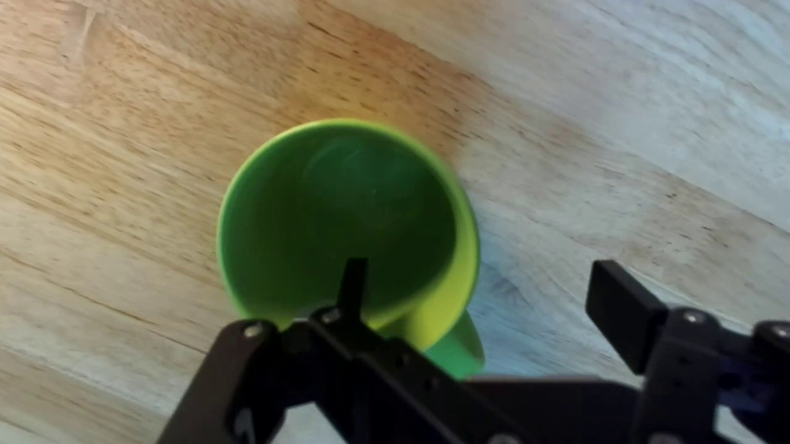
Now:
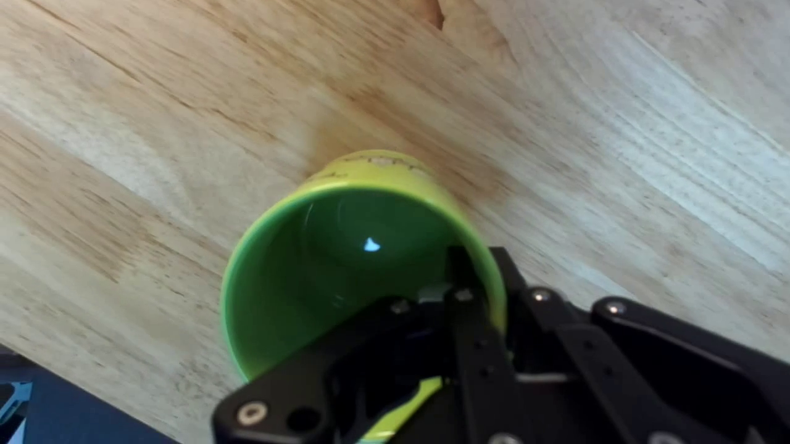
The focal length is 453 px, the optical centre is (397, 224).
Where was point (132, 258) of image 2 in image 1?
out of view
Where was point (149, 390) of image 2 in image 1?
out of view
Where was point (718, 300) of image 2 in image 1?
out of view
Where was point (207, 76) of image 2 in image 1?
hidden
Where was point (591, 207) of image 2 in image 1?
hidden
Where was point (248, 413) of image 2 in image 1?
on the gripper
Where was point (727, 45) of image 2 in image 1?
[716, 267]
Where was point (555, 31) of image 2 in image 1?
[558, 275]
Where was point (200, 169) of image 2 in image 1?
hidden
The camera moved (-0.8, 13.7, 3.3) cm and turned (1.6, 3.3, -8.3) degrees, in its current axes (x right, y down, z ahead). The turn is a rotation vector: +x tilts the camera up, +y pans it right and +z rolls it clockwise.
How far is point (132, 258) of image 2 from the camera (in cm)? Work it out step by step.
Match in image 1: out of view, so can't triangulate
Estimated depth: about 24.3 cm
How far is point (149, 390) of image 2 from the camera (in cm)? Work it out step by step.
Match in image 1: out of view, so can't triangulate
Estimated depth: about 26.1 cm
